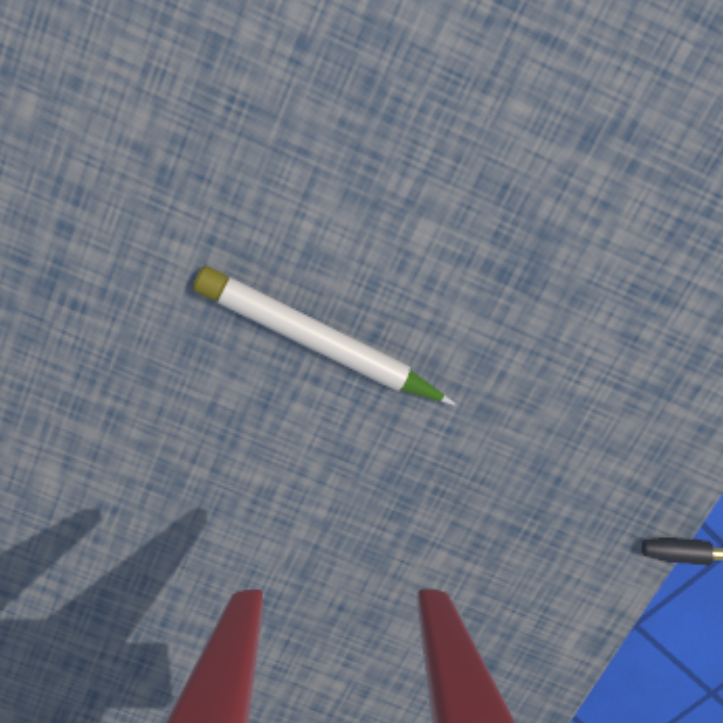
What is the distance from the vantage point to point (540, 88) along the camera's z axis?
0.753 feet

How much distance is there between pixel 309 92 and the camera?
23.0cm

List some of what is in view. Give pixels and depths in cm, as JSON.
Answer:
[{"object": "pen", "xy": [313, 334], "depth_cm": 24.8}, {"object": "plug", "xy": [696, 551], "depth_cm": 27.6}]

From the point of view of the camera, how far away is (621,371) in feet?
0.86

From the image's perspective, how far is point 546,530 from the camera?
282 mm

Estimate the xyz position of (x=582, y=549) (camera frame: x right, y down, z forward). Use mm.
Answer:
(74, 62, 284)

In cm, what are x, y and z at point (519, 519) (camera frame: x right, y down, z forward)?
(5.2, 5.2, 28.1)

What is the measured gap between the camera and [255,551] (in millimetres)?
286

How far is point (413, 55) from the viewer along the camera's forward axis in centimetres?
22.6

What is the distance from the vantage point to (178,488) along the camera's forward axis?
0.910 feet

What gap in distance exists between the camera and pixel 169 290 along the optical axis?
0.25 metres
